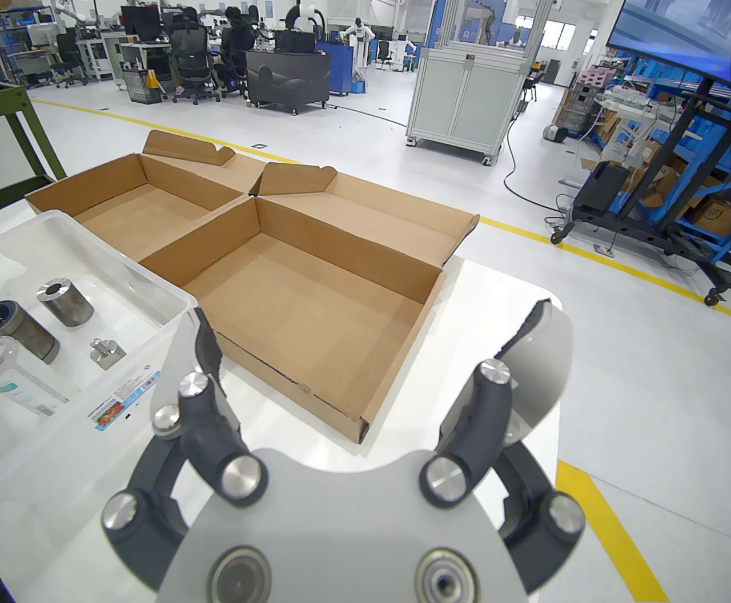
Operator: Given 0.2 meters, is the steel bush at pixel (63, 302) nearer the camera than that?
Robot: no
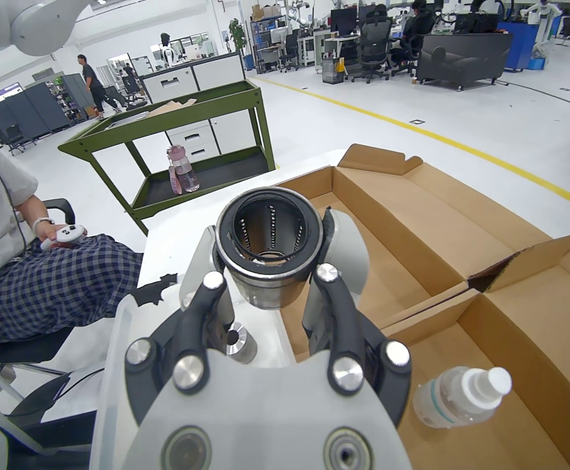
Operator: Given 1 meter, is the controller at pixel (67, 233) nearer the camera than that?
Robot: yes
